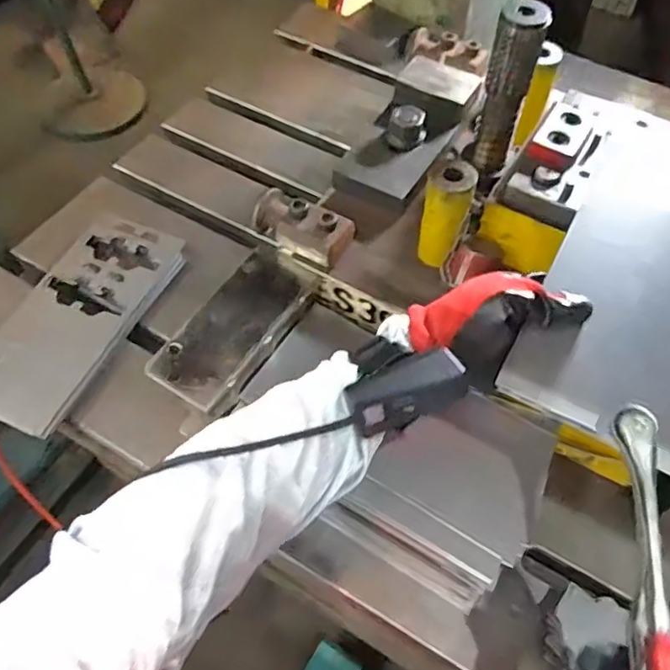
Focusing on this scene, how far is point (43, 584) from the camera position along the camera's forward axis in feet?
0.928

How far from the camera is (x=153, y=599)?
296 mm

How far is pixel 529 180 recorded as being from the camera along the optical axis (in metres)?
0.486

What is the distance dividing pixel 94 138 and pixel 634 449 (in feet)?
8.357

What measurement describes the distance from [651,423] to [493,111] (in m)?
0.313

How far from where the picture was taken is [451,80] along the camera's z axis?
0.624 metres

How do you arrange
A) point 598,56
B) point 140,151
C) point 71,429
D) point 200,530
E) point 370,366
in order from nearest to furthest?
point 200,530 → point 370,366 → point 71,429 → point 140,151 → point 598,56

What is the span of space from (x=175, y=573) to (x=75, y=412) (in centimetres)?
37.0

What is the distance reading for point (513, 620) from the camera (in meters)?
0.490

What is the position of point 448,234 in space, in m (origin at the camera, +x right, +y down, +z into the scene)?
(0.100, -0.087, 0.508)

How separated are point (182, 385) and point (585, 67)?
4.303ft

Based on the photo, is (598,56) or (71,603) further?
(598,56)

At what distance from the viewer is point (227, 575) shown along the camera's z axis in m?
0.315

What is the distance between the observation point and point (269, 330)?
0.518 meters

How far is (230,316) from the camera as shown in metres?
0.522

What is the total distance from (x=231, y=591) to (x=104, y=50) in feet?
8.621

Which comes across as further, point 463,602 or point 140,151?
point 140,151

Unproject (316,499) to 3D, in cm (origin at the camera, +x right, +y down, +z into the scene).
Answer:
(-1.1, 10.4, 36.0)

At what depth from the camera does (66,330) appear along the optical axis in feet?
2.147

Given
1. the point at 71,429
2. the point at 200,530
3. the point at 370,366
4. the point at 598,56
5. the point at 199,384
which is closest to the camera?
the point at 200,530

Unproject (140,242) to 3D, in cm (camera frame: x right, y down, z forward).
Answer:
(-23.3, -11.0, 72.1)

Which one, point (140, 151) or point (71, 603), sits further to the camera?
point (140, 151)

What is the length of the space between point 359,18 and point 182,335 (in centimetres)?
74.4
